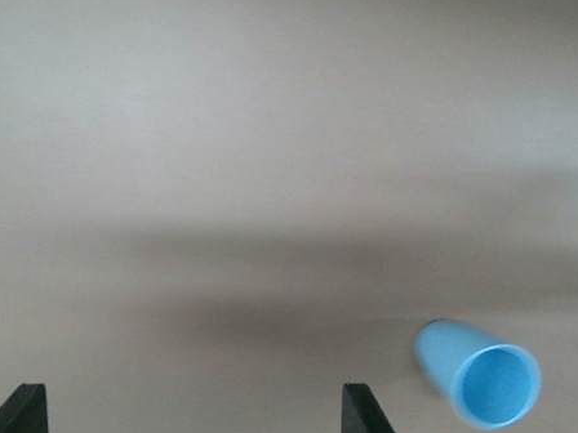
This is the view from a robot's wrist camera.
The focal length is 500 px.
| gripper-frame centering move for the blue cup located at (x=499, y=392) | right 27.5 centimeters, down 14.8 centimeters |
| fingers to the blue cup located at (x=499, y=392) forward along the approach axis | 30.8 centimeters |
